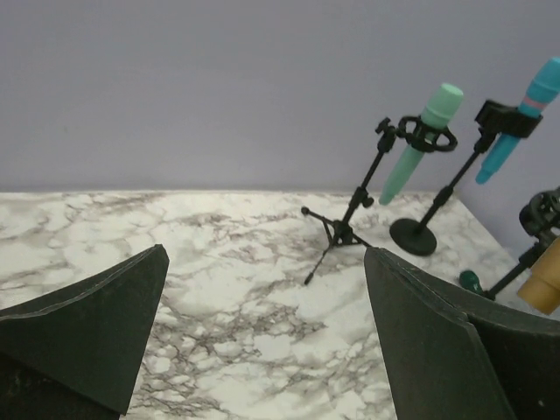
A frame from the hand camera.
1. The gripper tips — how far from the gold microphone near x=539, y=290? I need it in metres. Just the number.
0.222
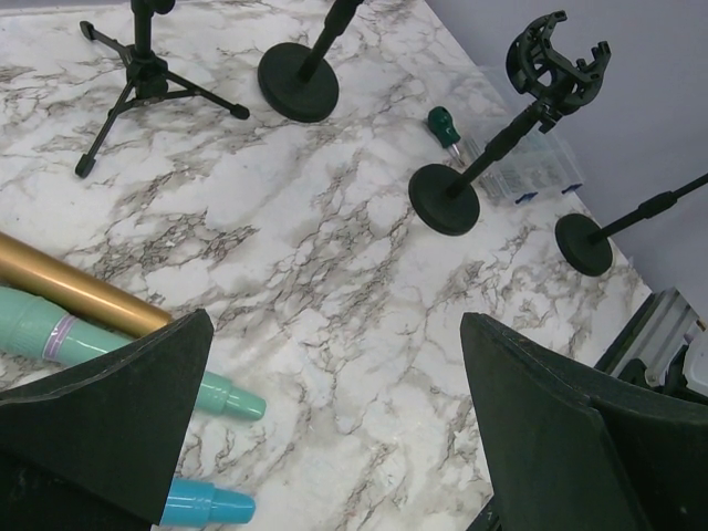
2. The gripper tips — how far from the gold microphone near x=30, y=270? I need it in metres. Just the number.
0.304
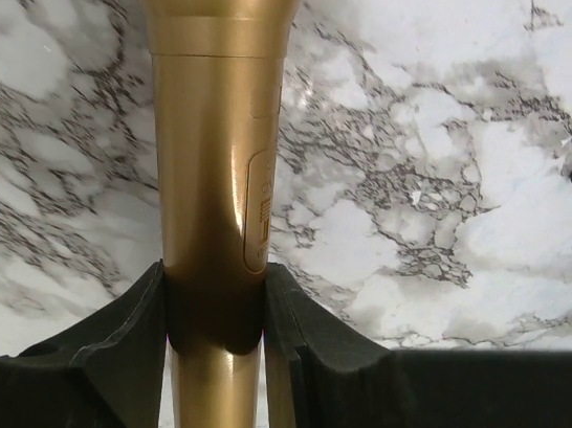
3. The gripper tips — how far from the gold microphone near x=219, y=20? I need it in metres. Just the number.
0.087
